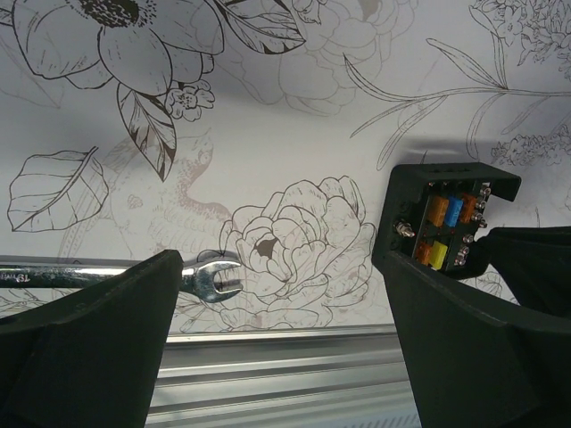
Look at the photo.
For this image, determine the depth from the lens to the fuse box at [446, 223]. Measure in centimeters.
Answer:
23.9cm
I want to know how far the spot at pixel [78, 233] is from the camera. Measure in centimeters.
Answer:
18.8cm
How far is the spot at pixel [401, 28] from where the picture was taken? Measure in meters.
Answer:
0.199m
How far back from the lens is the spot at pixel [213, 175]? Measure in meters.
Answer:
0.200m
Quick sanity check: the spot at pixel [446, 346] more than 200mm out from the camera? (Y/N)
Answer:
N
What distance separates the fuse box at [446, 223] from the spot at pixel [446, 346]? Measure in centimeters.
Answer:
16.4cm
